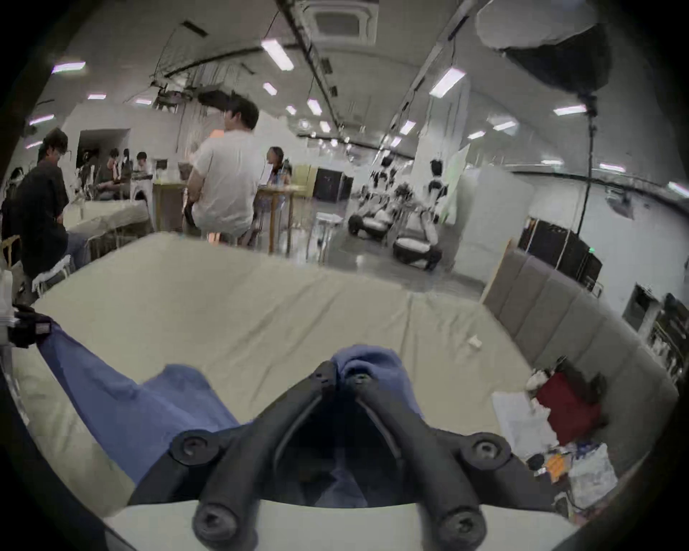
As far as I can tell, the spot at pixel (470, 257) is 2.67 m from the camera.
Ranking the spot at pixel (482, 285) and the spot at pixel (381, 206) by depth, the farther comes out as the spot at pixel (381, 206).
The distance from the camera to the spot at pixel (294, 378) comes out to 0.40 m.
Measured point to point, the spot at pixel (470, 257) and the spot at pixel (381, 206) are 1.77 m apart.
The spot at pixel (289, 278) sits 0.79 m from the camera.
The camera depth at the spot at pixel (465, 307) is 0.88 m.
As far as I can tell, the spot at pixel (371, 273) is 2.31 m from the camera.
